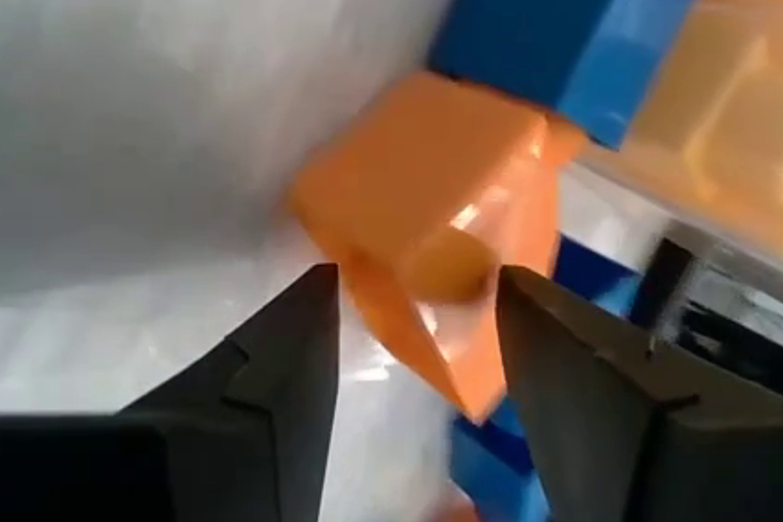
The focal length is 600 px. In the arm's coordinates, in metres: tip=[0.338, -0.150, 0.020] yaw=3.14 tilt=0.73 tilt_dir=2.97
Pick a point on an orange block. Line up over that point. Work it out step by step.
Orange block: at (438, 225)
Where the gripper would land: (410, 298)
Gap right in the picture ≈ -0.004 m
Gap up in the picture ≈ 0.020 m
Picture right, in the arm's axes = (cos(yaw), sin(yaw)) = (cos(3.14), sin(3.14)) = (-1.000, 0.002)
Picture up, in the arm's axes = (-sin(yaw), cos(yaw)) = (-0.002, -1.000)
Move = gap right · picture right + gap up · picture up = -0.004 · (-1.000, 0.002) + 0.020 · (-0.002, -1.000) = (0.004, -0.020) m
Goal = tip + move = (0.338, -0.150) + (0.004, -0.020) = (0.342, -0.170) m
Length of the move = √(0.004² + (-0.020)²) = 0.02040 m
Lined up to begin with (within 0.02 m)? 0.02040 ≥ 0.02, so no
